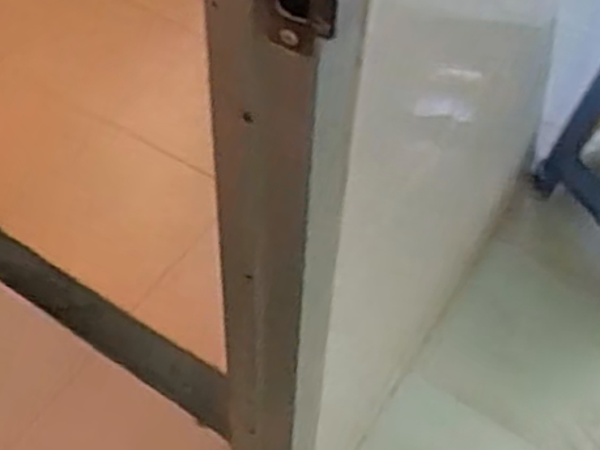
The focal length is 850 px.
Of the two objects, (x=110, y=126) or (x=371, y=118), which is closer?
(x=371, y=118)

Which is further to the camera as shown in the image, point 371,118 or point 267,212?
point 371,118

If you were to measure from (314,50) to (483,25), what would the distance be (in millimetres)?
998

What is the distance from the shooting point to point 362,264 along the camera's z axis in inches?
51.39

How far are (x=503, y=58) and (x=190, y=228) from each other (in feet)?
2.015

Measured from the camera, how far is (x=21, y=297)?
1.367 m

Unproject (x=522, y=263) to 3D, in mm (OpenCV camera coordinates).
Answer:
(368, 62, 1445)

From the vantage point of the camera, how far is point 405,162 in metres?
1.406

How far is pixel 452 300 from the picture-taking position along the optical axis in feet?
4.636

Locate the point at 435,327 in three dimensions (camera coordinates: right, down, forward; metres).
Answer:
(0.213, 0.159, 1.369)

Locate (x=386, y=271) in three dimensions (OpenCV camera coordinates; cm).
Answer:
(13.3, 7.1, 134.1)

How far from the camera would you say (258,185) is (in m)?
0.554

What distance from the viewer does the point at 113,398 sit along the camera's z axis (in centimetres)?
125.9

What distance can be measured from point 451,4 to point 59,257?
815 mm

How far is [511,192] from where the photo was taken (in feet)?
5.095

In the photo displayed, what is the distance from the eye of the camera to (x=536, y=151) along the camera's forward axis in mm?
1577

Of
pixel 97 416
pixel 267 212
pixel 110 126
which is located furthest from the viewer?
pixel 110 126

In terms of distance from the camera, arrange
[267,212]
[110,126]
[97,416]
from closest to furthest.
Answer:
[267,212] < [97,416] < [110,126]

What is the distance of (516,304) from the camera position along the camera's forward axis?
1412mm

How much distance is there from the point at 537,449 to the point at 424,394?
17.6 centimetres

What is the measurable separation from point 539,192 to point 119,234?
75.8 cm

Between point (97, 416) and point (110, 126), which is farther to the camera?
point (110, 126)

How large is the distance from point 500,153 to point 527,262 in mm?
190
